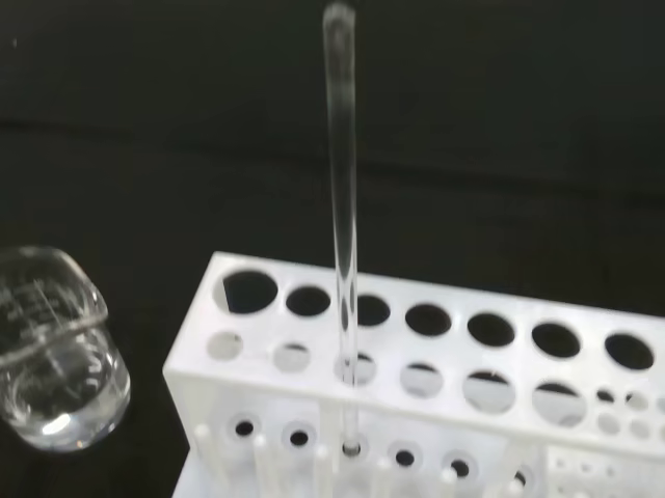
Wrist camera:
the rod at (343, 208) distance to camera (centimeters): 21.3
the spot at pixel (610, 164) camera distance (centimeters): 50.1
the spot at pixel (26, 120) depth value (centimeters): 53.7
more distant of the spot at pixel (487, 396) / the spot at pixel (507, 230): spot at pixel (507, 230)
